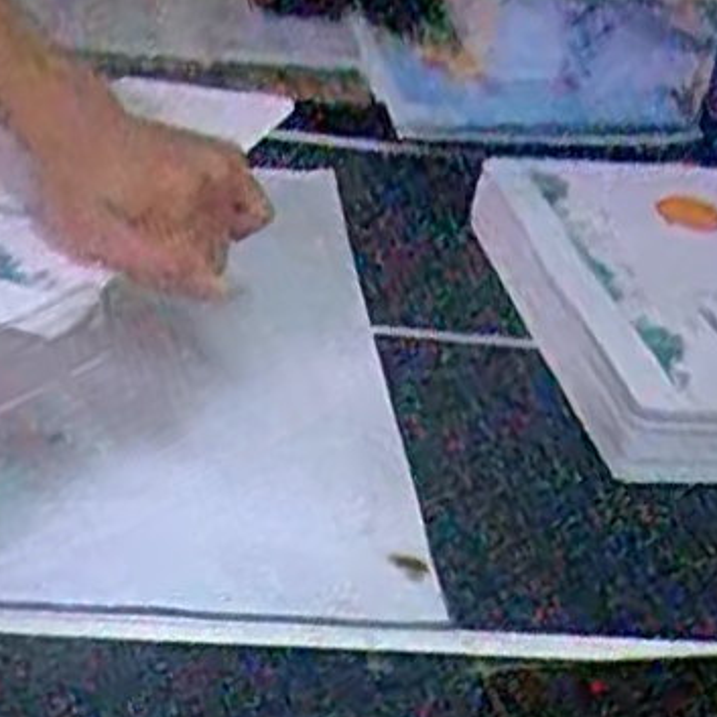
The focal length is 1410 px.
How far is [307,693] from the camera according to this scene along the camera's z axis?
57.0cm

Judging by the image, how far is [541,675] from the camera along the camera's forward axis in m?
0.589

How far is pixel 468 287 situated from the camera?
914mm

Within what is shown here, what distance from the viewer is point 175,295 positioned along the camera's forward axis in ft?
2.089

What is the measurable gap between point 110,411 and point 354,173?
1.298 feet

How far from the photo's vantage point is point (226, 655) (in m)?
0.581

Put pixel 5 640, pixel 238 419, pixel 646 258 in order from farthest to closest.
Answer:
1. pixel 646 258
2. pixel 238 419
3. pixel 5 640

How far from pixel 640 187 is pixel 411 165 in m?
0.156

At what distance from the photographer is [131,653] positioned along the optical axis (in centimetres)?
57.5

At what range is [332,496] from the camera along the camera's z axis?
795 millimetres

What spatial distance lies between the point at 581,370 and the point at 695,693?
26.4 centimetres

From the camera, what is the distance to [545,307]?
89.2cm

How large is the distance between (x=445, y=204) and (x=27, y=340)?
467 mm

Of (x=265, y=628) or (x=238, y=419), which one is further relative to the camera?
(x=238, y=419)

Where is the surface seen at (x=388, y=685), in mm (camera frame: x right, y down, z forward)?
(13, 135, 576)

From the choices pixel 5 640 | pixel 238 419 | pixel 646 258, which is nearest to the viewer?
pixel 5 640

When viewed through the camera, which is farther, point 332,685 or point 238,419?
point 238,419

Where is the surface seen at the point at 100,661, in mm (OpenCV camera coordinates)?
(-107, 125, 568)

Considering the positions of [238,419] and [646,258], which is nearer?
[238,419]

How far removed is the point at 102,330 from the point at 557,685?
244mm

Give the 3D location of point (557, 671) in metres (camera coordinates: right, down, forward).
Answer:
(0.084, 0.132, 0.592)

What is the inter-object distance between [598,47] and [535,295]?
0.387 metres

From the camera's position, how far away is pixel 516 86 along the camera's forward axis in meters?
1.250
